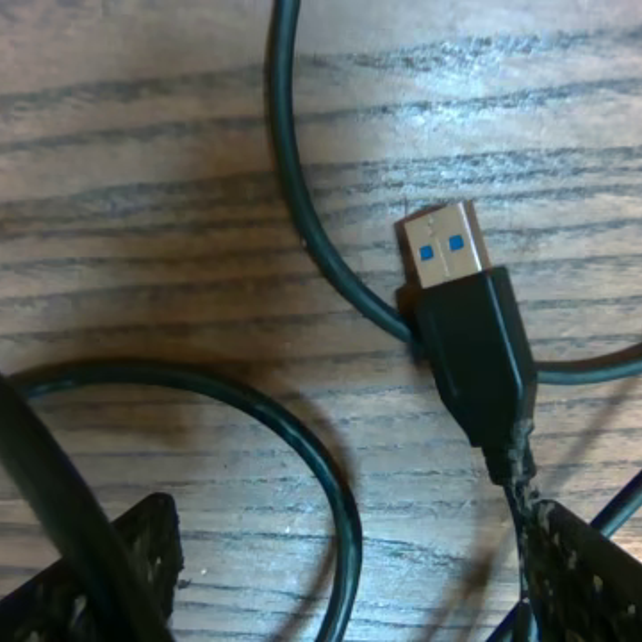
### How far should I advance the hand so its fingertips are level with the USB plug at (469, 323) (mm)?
17 mm

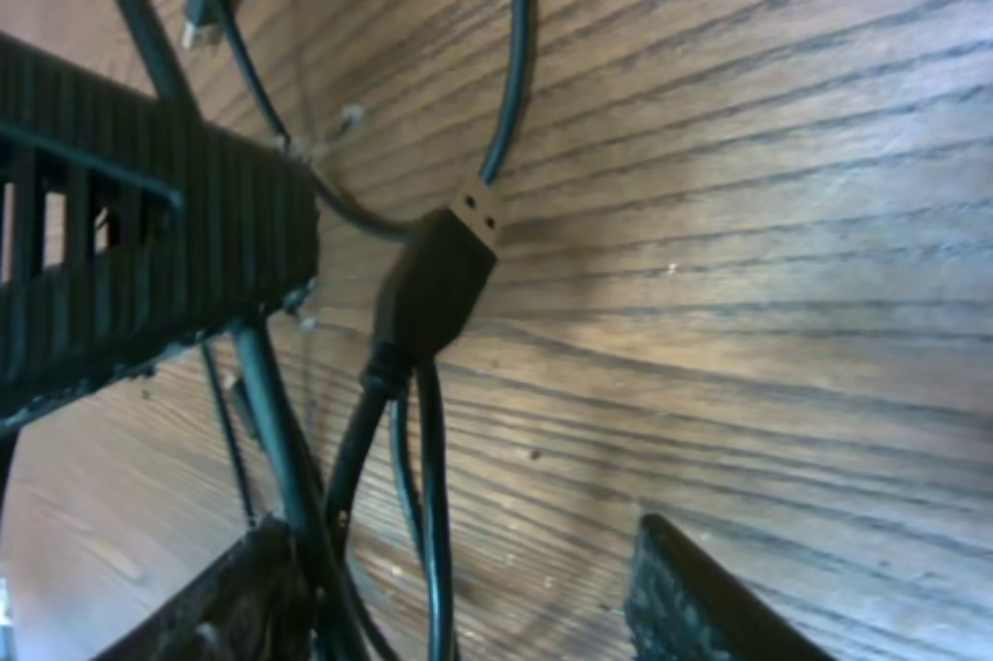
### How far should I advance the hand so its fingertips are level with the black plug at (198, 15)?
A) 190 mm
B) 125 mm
A

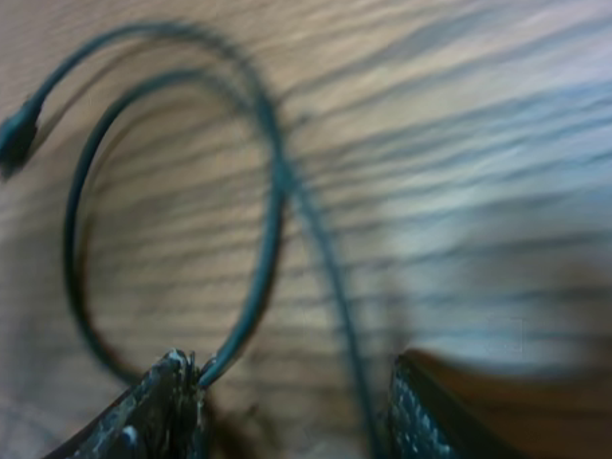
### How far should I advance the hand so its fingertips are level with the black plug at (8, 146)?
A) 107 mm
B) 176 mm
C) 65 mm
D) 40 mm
A

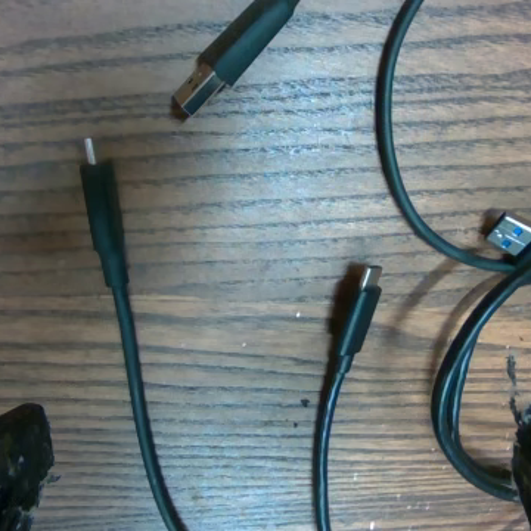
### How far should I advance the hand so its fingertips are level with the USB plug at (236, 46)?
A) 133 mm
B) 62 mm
B

